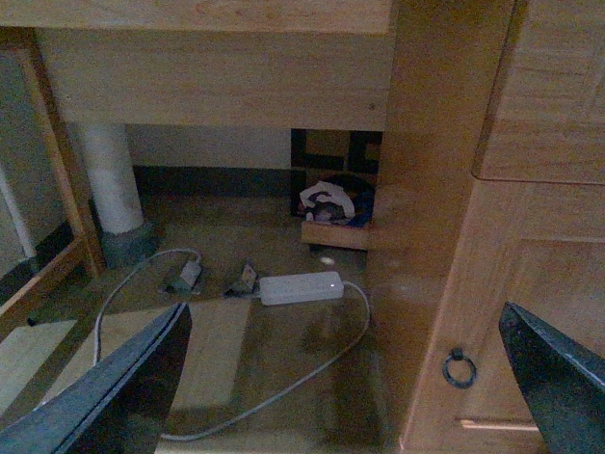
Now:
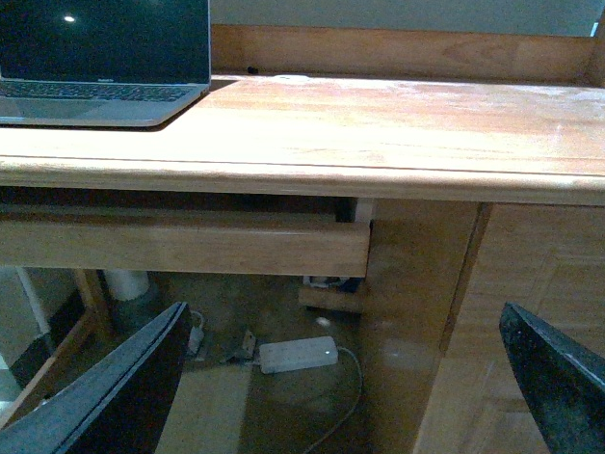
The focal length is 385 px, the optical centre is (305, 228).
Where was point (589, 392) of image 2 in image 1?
on the gripper
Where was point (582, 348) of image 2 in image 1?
on the gripper
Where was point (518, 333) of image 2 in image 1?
on the gripper
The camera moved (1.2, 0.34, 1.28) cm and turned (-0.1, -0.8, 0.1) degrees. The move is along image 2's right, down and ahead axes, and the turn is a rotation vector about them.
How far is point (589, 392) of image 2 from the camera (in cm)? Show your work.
In image 1: it moves with the camera, so can't triangulate
Depth by eye ≈ 7.2 cm
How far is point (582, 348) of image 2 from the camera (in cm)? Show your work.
In image 1: it moves with the camera, so can't triangulate
Depth by eye ≈ 7.9 cm
